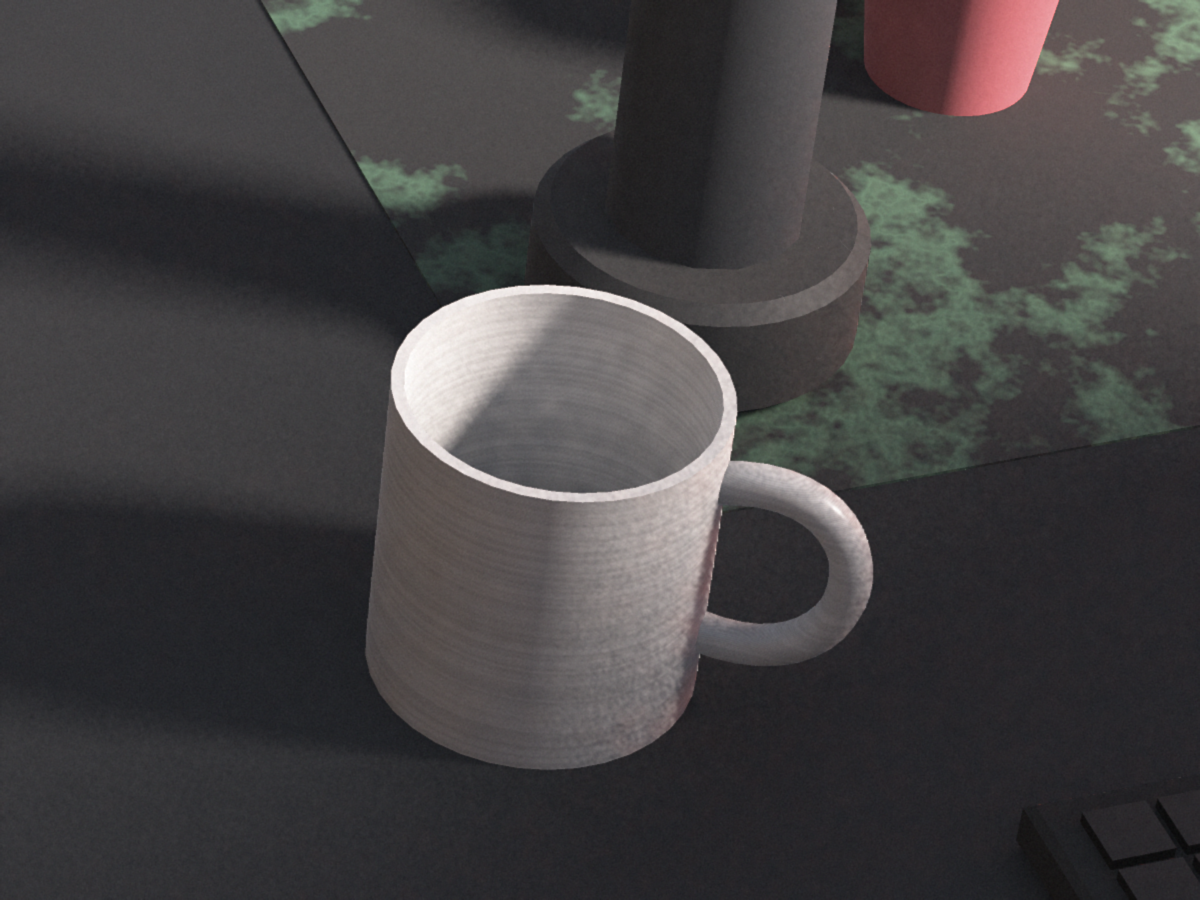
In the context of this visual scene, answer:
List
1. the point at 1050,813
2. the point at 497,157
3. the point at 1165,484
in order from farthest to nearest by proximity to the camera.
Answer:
the point at 497,157 > the point at 1165,484 > the point at 1050,813

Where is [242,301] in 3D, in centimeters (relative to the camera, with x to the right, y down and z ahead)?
(-9.1, -3.8, 121.8)

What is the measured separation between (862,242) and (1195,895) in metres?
0.222

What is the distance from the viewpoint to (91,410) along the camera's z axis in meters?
1.178

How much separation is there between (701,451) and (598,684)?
0.061 metres

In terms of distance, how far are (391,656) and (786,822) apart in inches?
3.85

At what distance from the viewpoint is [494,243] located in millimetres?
1247

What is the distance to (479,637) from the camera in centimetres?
107.2

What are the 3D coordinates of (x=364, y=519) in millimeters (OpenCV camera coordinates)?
(-57, 17, 1156)

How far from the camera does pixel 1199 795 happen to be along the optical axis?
1084 millimetres

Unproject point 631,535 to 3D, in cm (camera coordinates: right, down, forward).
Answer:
(0.7, 1.9, 105.4)

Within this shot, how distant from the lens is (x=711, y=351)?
109.1 centimetres

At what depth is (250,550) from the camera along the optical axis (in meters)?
1.143

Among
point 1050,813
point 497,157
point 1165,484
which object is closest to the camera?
point 1050,813

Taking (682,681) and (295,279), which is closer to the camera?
(682,681)

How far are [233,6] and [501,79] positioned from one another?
79 millimetres

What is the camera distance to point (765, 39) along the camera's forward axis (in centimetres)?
114.7

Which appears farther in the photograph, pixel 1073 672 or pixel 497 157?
pixel 497 157

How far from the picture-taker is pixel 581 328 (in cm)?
110.8

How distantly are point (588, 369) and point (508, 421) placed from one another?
24 millimetres

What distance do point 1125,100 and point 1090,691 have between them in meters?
0.250

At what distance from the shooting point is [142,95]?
1.284 metres

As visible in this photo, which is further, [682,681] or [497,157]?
[497,157]
